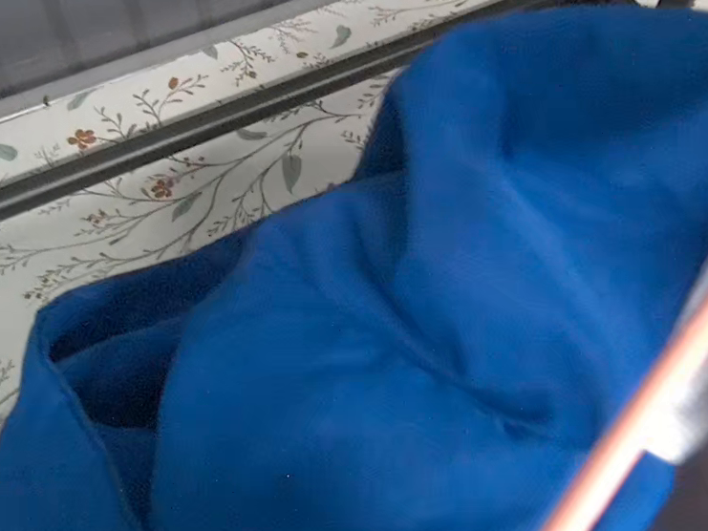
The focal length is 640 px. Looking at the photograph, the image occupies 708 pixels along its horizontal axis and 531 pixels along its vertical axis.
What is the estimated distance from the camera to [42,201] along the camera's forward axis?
403 mm

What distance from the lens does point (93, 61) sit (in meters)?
0.52

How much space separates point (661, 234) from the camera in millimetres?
126

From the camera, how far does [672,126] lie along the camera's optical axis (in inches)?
4.73

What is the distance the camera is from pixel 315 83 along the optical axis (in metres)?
0.45

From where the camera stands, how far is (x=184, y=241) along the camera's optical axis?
1.403 feet

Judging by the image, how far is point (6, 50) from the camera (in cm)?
47.3

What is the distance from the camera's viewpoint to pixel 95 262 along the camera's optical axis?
41.6 centimetres

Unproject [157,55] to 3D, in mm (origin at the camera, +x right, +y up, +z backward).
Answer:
(-159, 158, -506)

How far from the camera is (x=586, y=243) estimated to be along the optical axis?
134mm
